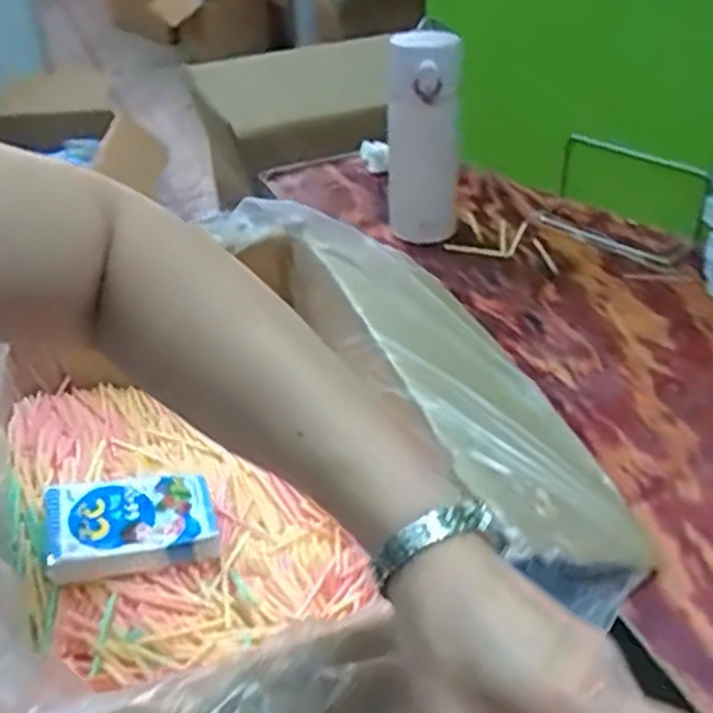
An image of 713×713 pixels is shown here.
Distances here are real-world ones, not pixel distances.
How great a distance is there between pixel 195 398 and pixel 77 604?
22.0 cm

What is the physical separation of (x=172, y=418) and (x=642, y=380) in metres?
0.386

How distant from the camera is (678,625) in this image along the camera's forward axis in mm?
453

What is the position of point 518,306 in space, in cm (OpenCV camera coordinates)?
(14.5, -4.4, 72.0)

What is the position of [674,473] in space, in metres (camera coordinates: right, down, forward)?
(0.220, 0.081, 0.555)

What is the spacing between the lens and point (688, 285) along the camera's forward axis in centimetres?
73.2

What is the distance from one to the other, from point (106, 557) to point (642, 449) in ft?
1.241

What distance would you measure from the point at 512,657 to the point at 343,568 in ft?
0.906

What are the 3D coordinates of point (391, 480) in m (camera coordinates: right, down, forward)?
(0.014, 0.050, 0.323)

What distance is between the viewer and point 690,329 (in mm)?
685

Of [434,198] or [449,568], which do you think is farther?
[434,198]

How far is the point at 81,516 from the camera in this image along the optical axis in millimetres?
534

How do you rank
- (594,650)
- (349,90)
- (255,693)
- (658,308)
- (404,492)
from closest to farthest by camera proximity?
(594,650), (404,492), (255,693), (658,308), (349,90)

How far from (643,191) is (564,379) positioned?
0.940 ft

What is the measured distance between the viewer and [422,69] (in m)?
0.697

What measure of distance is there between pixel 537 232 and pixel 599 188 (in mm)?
94

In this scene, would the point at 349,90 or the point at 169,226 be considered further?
the point at 349,90

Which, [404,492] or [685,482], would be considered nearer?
[404,492]

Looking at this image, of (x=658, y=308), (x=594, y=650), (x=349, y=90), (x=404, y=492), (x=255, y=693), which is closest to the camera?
(x=594, y=650)

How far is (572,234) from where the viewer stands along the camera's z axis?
2.708ft

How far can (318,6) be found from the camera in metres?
2.206

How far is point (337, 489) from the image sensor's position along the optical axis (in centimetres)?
33.1

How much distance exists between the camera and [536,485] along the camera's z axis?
0.481 m
